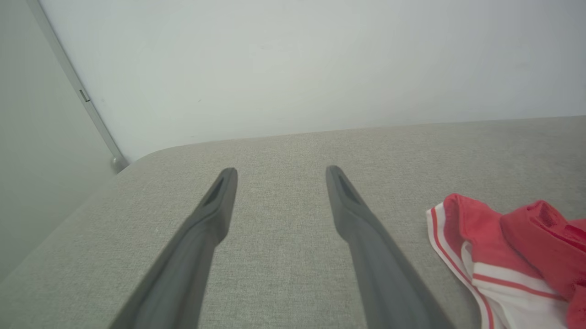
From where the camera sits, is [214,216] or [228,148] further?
[228,148]

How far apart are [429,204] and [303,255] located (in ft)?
0.502

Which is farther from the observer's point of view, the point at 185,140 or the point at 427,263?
the point at 185,140

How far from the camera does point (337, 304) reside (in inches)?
7.01

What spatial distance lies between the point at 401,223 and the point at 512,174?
0.577 feet

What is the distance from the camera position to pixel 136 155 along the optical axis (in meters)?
0.769

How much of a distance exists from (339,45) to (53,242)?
0.642 meters

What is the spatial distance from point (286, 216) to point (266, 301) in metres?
0.092

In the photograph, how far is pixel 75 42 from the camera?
1.897 ft

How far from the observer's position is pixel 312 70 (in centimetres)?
57.8

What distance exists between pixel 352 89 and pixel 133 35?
0.588m

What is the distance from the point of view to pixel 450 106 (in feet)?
1.973

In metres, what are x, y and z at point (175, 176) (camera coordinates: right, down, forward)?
(-0.197, 0.034, 0.373)

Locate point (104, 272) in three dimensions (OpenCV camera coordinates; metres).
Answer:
(-0.201, 0.124, 0.228)

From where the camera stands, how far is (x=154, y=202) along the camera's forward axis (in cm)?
31.7

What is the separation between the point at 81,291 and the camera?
0.696 feet

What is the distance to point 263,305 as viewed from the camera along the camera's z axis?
18.4cm

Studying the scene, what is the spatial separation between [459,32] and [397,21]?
151 mm

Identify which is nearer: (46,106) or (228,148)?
(228,148)

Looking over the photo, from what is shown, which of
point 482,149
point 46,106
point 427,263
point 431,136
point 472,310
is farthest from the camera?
point 46,106

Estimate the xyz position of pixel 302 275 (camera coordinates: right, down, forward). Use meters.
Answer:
(0.009, 0.108, 0.200)

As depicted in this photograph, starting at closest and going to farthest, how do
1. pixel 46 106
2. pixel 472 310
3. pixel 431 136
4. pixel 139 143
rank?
pixel 472 310
pixel 431 136
pixel 46 106
pixel 139 143

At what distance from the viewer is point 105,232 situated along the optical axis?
0.281 m
